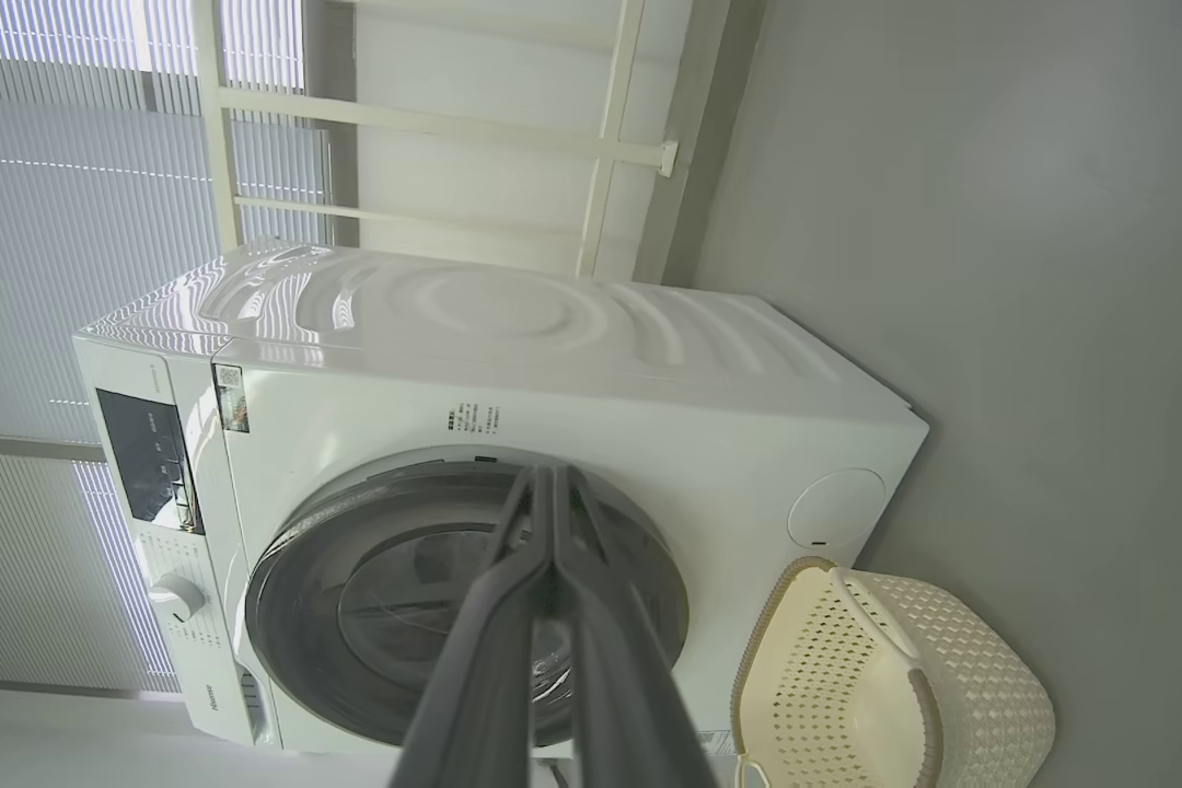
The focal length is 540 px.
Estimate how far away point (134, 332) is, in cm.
45.6
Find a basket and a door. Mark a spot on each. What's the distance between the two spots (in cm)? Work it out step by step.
Basket: pixel (984, 702), depth: about 35.4 cm
Door: pixel (305, 570), depth: about 50.2 cm
Offset in the image plane: about 52.6 cm
Depth offset = 50.2 - 35.4 = 14.8 cm
Distance = sqrt(offset in the image plane^2 + depth offset^2) = sqrt(52.6^2 + 14.8^2) = 54.6 cm
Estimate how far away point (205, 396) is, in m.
0.451
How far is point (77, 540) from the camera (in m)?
1.683
